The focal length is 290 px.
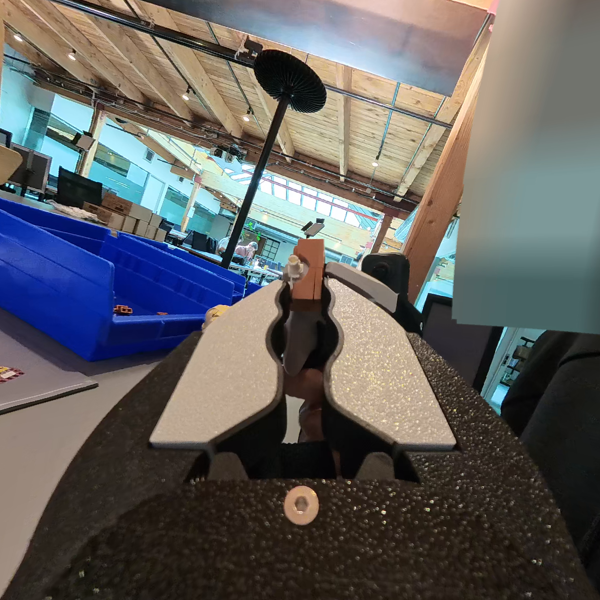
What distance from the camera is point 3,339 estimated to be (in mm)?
264

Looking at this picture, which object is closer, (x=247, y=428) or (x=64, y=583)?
(x=64, y=583)

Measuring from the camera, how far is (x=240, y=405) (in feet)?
0.23

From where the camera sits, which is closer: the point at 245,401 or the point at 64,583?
the point at 64,583

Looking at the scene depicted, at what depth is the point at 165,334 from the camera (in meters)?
0.35

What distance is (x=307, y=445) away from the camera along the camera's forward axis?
198 millimetres

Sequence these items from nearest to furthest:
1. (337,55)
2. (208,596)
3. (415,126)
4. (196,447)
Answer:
(208,596) < (196,447) < (337,55) < (415,126)

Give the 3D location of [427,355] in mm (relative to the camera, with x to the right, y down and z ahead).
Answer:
(38, 17, 84)

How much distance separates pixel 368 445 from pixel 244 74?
5.40 m

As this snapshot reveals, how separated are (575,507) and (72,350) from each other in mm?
426

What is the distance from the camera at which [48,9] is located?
4415mm

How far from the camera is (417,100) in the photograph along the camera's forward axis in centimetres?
346.8

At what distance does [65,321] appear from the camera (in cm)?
29.0

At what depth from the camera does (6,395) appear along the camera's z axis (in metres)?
0.20

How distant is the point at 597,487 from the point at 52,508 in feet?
0.90

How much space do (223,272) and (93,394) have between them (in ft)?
2.22

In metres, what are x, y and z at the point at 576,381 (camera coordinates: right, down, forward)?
(0.225, 0.067, 0.231)

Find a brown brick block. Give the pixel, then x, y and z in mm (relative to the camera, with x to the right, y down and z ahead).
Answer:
[308, 274], at (4, -11, 135)
